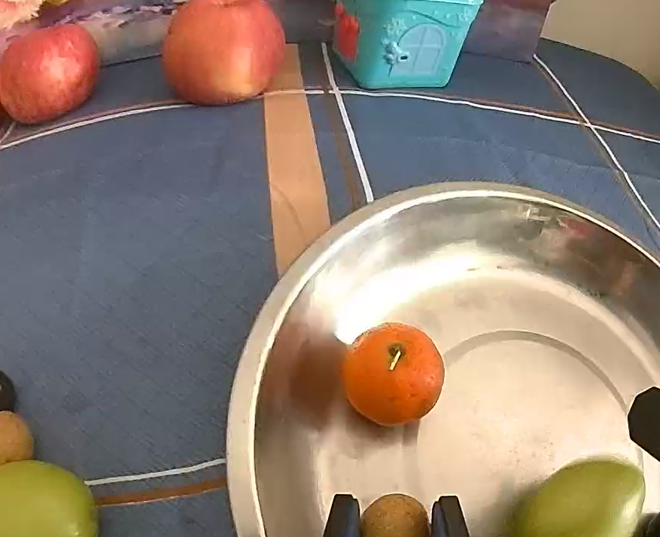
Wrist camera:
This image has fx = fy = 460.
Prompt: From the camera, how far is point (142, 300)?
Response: Approximately 0.182 meters

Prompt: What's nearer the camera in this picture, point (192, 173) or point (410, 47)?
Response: Point (192, 173)

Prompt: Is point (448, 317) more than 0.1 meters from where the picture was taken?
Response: Yep

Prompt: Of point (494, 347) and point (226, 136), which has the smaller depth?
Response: Point (494, 347)

